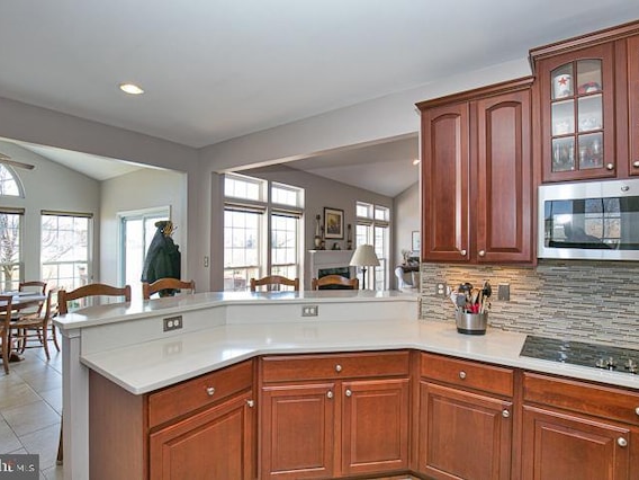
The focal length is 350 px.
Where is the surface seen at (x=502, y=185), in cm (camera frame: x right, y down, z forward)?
(109, -33, 211)

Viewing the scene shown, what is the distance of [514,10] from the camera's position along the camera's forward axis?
187 cm

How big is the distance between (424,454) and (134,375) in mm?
1623

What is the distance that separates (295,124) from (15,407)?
361cm

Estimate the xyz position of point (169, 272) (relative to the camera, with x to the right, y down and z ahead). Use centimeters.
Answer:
(-170, 36, 401)

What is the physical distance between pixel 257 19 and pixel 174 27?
19.2 inches

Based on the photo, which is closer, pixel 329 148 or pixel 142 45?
pixel 142 45

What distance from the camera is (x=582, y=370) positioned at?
1648 millimetres

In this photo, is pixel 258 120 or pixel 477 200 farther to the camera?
pixel 258 120

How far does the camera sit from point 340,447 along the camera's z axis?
2.02 metres

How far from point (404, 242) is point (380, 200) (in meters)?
1.48

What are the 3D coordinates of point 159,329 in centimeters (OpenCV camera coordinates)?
(-95, 53, 211)

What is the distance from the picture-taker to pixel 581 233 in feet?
6.10

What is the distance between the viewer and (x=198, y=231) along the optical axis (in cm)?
436

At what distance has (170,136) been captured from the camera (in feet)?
13.3

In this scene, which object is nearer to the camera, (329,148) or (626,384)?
(626,384)

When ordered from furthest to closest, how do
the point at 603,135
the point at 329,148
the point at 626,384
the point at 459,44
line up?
the point at 329,148
the point at 459,44
the point at 603,135
the point at 626,384

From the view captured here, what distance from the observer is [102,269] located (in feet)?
22.0

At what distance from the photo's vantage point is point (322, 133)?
3.34 meters

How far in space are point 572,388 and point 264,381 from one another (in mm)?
1517

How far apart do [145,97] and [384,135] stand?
6.67 ft

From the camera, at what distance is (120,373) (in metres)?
1.56

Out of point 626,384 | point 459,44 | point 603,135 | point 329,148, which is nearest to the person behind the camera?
point 626,384
